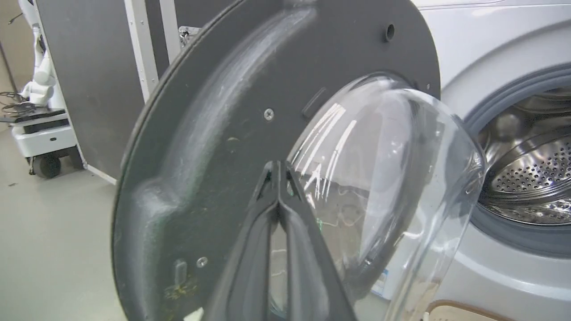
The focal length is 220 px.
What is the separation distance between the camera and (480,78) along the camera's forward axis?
0.35m

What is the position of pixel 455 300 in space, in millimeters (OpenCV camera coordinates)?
(388, 326, 467)

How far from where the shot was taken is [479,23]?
1.058 feet

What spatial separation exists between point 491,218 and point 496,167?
1.214 feet

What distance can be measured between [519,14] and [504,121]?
457 mm

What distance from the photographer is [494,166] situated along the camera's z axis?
66.2cm

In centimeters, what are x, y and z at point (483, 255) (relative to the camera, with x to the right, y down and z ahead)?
(41.9, 20.9, 43.3)

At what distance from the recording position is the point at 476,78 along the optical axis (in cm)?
35.6

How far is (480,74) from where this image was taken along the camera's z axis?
0.35 meters

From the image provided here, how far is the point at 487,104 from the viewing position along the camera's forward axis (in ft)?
1.18

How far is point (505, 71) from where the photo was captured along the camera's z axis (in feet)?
1.09

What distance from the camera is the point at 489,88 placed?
35.1cm

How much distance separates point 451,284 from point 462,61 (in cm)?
47.3

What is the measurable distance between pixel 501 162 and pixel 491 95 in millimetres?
455

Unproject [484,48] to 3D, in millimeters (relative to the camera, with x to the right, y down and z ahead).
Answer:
(319, -170, 326)

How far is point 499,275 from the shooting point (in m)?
0.41

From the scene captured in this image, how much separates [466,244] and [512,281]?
0.331ft

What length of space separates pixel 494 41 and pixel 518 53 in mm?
43
